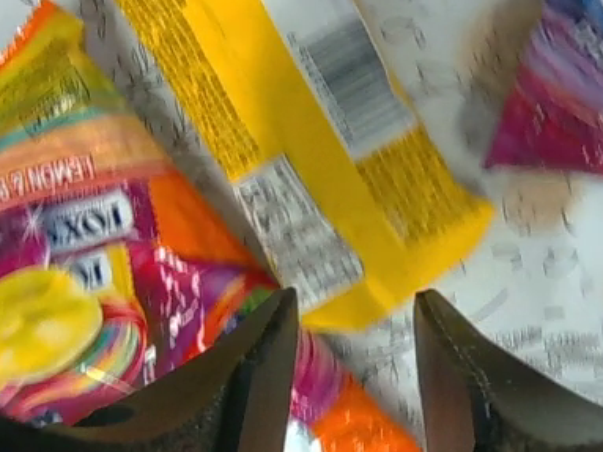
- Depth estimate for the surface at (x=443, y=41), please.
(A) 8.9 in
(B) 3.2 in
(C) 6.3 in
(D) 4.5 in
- C
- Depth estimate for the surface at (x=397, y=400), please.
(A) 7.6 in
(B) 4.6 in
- A
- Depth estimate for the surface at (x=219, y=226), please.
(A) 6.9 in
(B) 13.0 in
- A
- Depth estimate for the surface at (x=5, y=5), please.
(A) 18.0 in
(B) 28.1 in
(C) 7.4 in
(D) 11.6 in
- C
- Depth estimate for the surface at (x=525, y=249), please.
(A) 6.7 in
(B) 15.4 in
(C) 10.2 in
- A
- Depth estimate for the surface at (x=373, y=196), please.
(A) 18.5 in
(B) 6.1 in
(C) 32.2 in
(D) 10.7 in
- B
